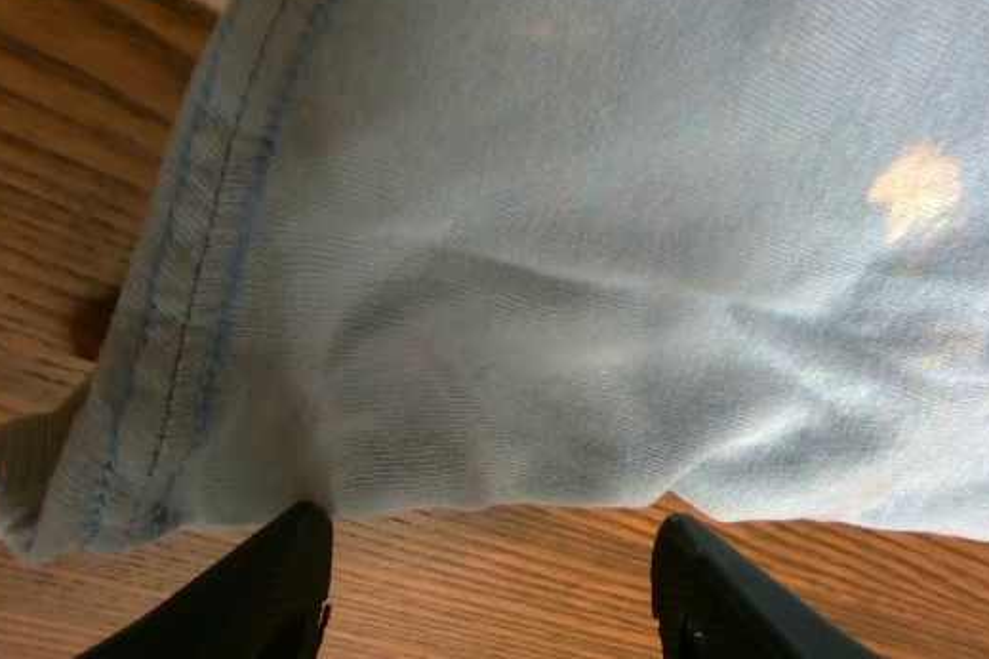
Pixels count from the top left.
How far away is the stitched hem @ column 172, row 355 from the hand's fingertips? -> 5.9 centimeters from the fingertips.
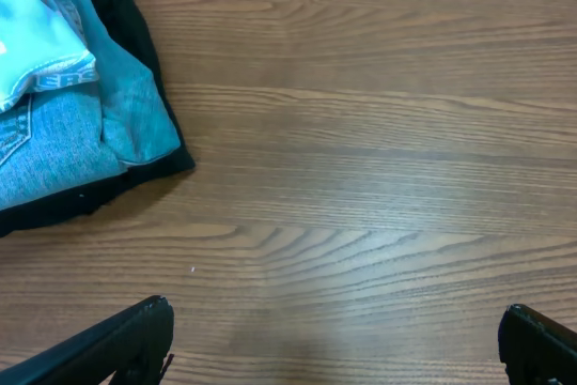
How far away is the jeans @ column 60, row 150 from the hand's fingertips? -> 24.3 centimeters from the fingertips.
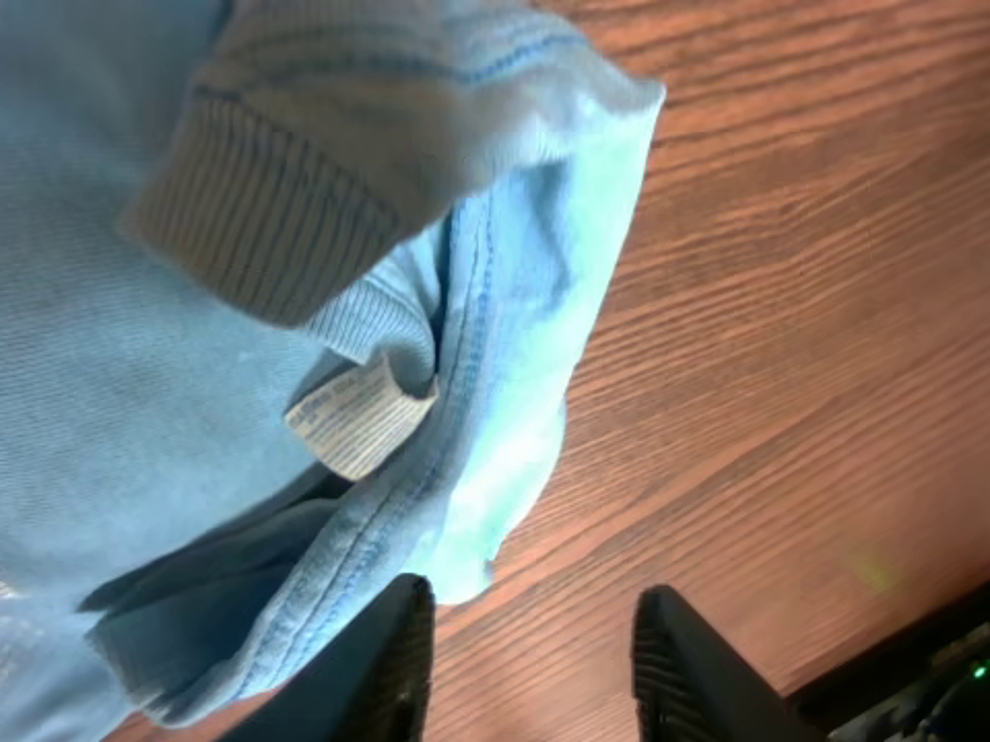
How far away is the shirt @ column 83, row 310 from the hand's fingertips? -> 11.8 centimeters from the fingertips.
